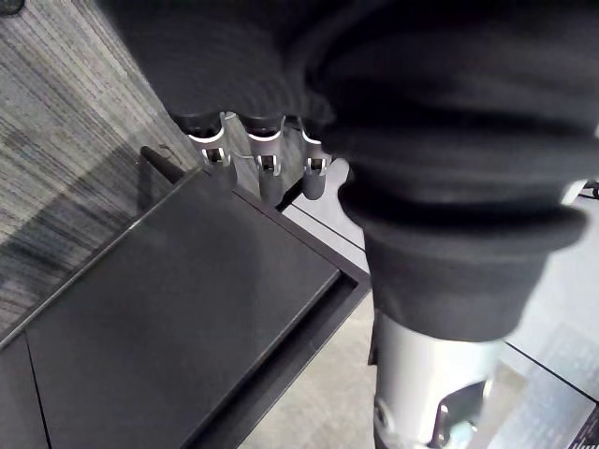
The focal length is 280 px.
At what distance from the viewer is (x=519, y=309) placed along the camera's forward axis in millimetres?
66

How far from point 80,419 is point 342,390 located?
0.990ft

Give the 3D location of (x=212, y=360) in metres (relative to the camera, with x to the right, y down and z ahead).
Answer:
(-0.102, 0.136, 0.301)

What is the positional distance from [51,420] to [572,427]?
892 millimetres

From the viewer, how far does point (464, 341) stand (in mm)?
66

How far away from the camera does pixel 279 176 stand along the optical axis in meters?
0.17

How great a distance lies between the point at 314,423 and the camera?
249 millimetres

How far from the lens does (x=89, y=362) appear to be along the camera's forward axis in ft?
1.16

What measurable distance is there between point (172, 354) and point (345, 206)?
13.02 inches

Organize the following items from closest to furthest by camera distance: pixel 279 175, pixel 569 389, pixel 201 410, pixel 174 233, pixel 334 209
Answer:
pixel 279 175
pixel 201 410
pixel 174 233
pixel 569 389
pixel 334 209

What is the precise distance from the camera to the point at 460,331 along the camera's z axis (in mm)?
64

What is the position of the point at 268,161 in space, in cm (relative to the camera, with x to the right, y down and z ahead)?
(-2.3, -4.1, 15.8)

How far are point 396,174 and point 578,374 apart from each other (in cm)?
85.0

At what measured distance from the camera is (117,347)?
0.35 m

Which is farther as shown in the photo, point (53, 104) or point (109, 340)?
point (53, 104)

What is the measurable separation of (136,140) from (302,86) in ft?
2.36

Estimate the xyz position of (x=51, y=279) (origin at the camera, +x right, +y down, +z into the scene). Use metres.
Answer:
(-0.608, 0.107, 0.660)

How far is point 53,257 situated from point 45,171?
0.21 metres

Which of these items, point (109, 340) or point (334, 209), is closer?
point (109, 340)

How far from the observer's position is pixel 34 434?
321mm

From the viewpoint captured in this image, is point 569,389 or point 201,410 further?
point 569,389

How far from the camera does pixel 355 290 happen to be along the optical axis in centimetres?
30.0

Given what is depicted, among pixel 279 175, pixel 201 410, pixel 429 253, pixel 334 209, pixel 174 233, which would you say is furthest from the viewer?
pixel 334 209
